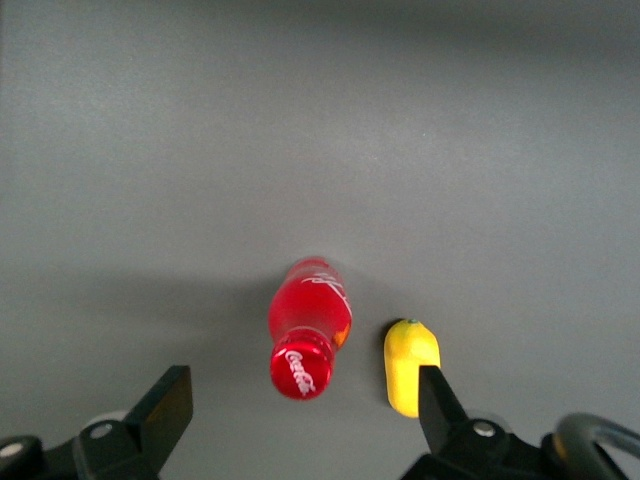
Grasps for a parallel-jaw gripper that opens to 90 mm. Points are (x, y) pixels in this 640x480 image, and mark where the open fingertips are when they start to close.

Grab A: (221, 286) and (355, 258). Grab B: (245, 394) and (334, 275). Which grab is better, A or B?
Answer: B

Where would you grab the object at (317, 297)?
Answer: [[235, 357], [373, 332]]

